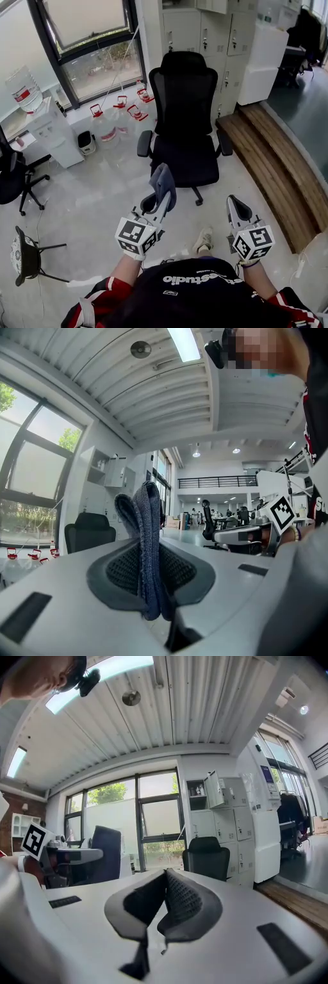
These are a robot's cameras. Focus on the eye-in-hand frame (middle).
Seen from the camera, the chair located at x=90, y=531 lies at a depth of 0.8 metres.
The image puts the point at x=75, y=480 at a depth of 0.9 metres.
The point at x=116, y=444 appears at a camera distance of 1.8 metres.
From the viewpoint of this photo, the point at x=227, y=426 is 1.6 metres away.
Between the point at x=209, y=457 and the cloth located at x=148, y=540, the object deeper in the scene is the point at x=209, y=457.
